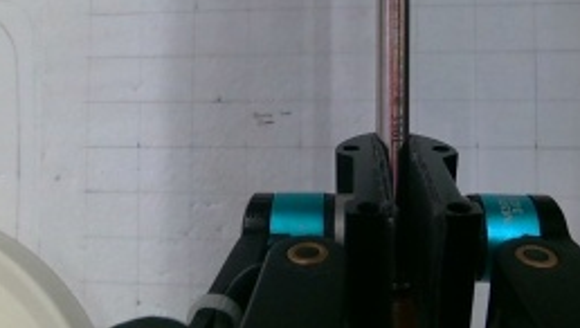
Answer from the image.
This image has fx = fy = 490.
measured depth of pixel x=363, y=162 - 0.088 meters
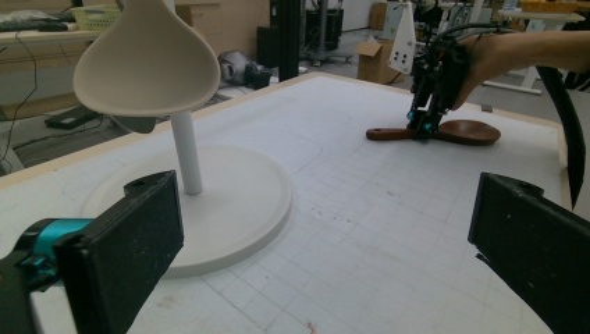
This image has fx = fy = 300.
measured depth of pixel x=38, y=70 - 1.509 meters
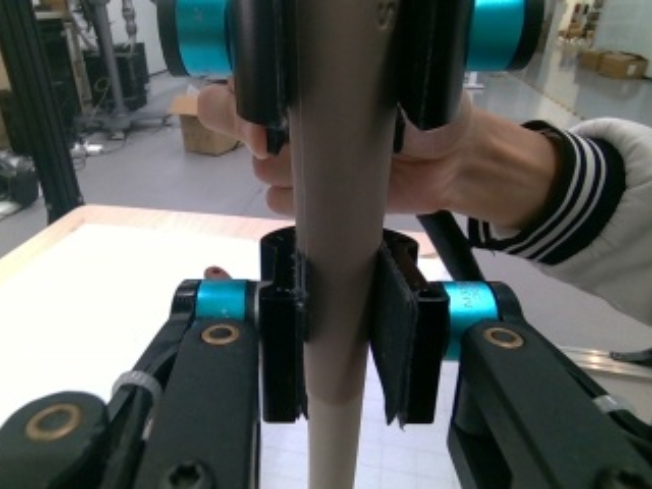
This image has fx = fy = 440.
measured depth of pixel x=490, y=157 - 0.222 meters
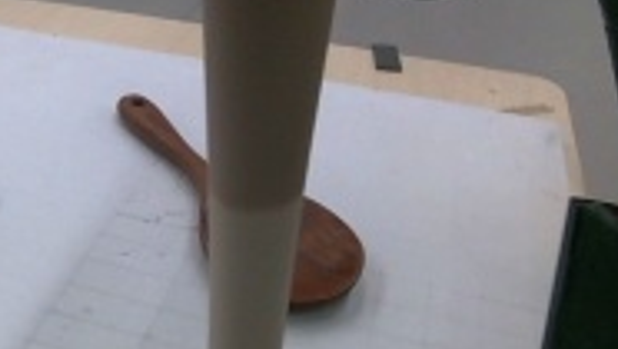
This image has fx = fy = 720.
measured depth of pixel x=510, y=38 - 2.223 meters
